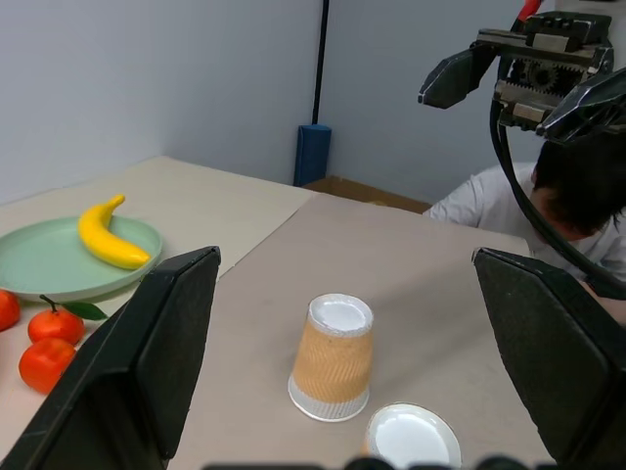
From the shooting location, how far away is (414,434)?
8.43 inches

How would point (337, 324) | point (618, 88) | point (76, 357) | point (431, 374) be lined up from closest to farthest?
point (76, 357)
point (618, 88)
point (337, 324)
point (431, 374)

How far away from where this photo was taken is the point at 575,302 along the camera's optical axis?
0.069 meters

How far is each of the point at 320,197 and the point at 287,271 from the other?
298 mm

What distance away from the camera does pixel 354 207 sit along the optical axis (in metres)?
0.746

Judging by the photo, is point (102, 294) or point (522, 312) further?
point (102, 294)

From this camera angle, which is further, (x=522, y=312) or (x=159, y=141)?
(x=159, y=141)

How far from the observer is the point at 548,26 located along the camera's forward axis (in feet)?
0.644

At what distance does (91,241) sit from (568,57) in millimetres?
489

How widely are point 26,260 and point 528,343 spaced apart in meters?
0.531

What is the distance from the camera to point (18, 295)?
37.2 cm

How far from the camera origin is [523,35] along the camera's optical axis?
0.208 meters

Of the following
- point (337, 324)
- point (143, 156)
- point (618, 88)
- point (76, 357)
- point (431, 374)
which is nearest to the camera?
point (76, 357)

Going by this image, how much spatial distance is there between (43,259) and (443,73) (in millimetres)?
481

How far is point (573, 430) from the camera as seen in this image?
6.6 centimetres

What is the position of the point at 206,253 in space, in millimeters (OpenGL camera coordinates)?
(-25, -4, -92)

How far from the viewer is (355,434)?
29.9 cm

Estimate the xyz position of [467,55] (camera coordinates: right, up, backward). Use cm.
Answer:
(8.6, 10.1, -21.0)

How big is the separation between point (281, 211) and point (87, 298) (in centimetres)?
36.1

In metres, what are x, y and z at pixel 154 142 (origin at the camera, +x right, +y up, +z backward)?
(-0.362, 0.220, -0.884)

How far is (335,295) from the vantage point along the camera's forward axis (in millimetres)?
326

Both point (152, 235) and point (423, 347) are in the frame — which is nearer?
point (423, 347)
